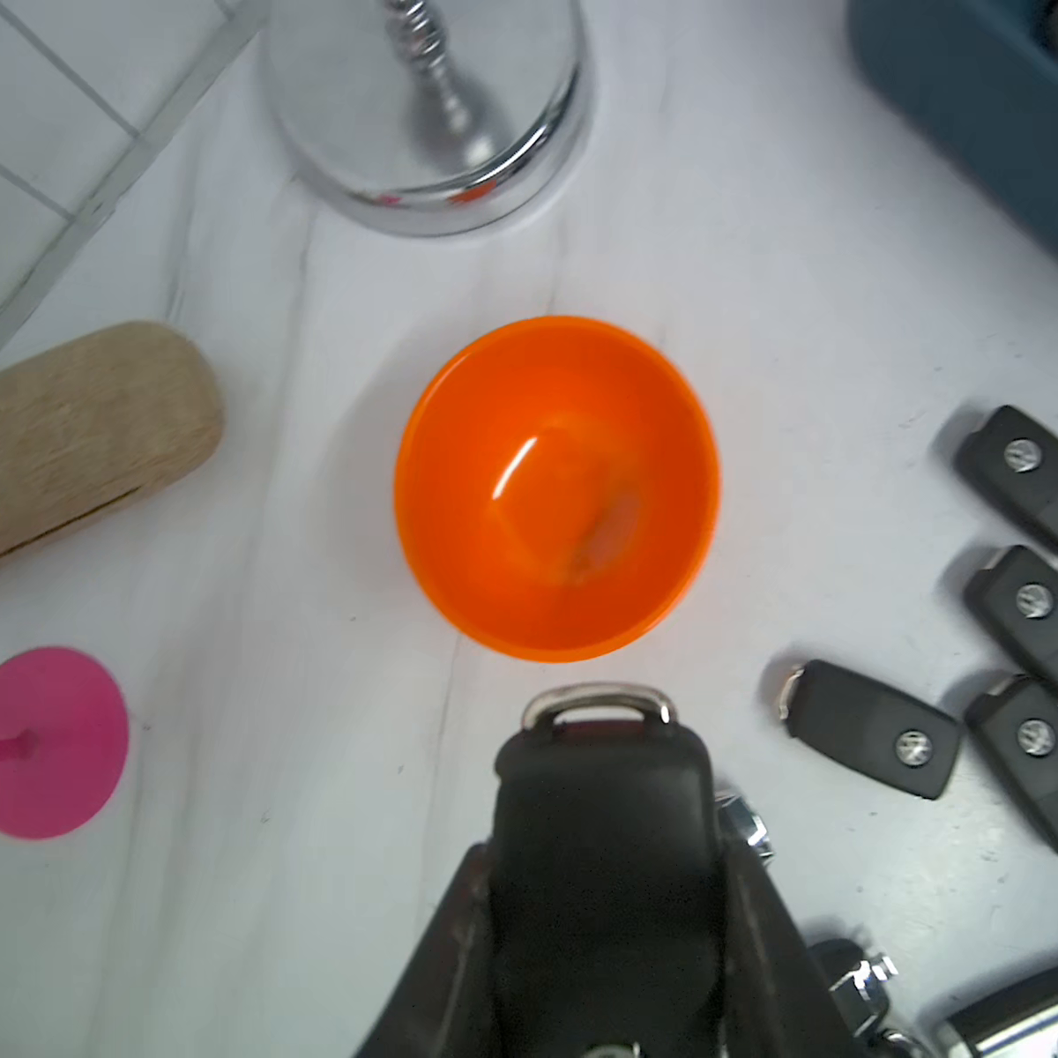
Input: Edge to edge, how wide is the orange bowl @ <555, 479>?
Output: about 110 millimetres
Input: Tell me the distance from the viewpoint to the orange bowl @ <555, 479>.
Output: about 245 millimetres
